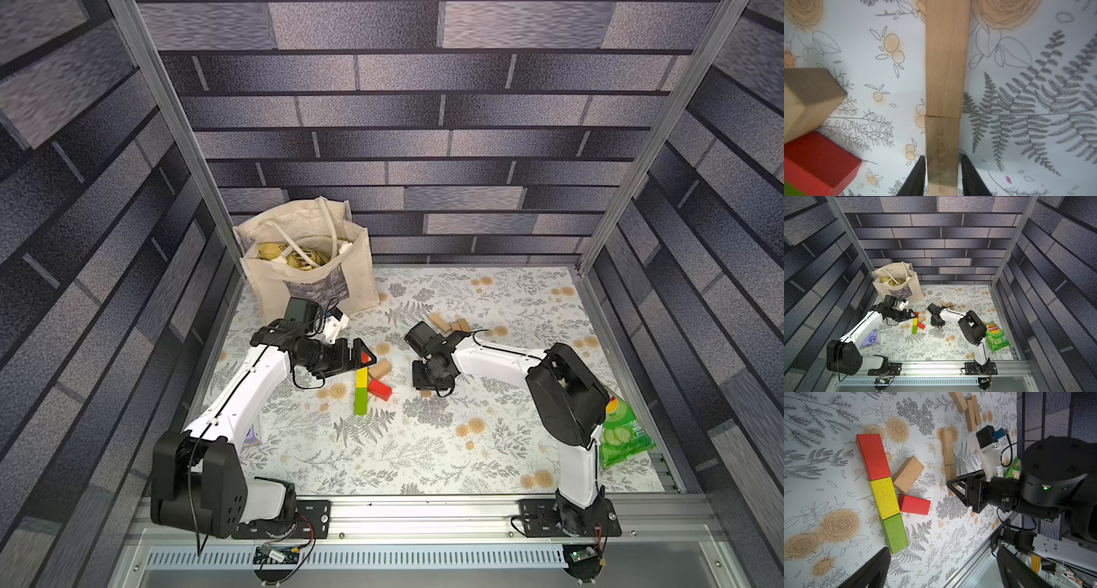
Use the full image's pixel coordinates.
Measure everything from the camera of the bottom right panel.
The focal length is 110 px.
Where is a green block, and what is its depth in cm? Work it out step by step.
Location: (894, 532)
Edge pixels: (890, 517), (899, 551)
Size in pixels = √((899 - 890)² + (551 - 517)²) = 35 px
Actual size ≈ 6.0 cm
Depth = focal length × actual size / size in pixels = 110 × 6.0 / 35 = 18.9 cm
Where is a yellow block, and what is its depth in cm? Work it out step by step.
Location: (885, 497)
Edge pixels: (879, 479), (890, 516)
Size in pixels = √((890 - 879)² + (516 - 479)²) = 39 px
Actual size ≈ 5.8 cm
Depth = focal length × actual size / size in pixels = 110 × 5.8 / 39 = 16.4 cm
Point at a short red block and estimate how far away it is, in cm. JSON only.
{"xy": [914, 504], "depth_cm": 20.6}
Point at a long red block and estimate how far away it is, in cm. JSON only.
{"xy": [872, 456], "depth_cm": 15.9}
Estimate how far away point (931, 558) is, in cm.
27.7
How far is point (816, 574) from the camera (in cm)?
15.1
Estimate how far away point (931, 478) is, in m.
0.260
